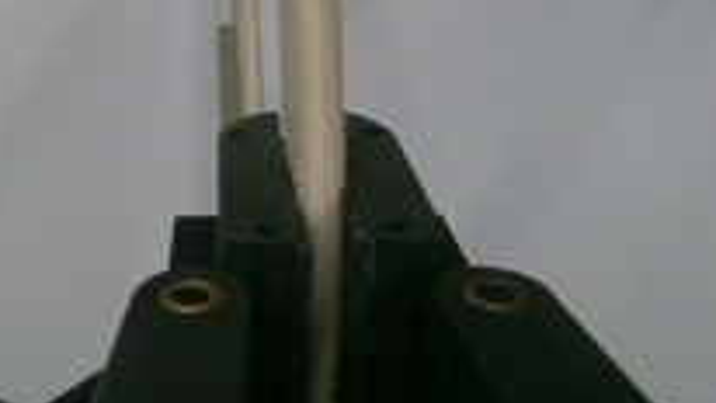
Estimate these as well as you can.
From the camera, how far is the spot at pixel x=276, y=105 (cm)?

21.8

What's the distance from my viewpoint to the spot at pixel x=710, y=331 (cm)?

19.6

The spot at pixel x=307, y=345 further away than the spot at pixel x=46, y=349?

No

